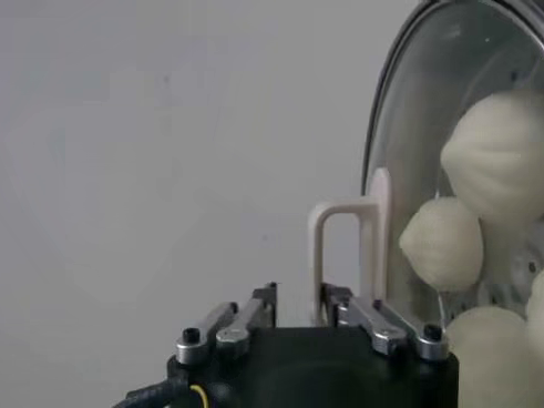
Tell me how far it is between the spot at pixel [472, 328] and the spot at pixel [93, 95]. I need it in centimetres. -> About 53.7 cm.
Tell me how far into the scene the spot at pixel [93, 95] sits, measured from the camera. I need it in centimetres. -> About 52.3 cm.
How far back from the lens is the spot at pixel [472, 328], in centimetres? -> About 22.9 cm.
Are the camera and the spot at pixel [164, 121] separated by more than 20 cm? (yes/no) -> Yes.
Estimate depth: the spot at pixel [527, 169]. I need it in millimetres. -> About 192 mm.
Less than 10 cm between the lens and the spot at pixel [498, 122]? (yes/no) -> No.
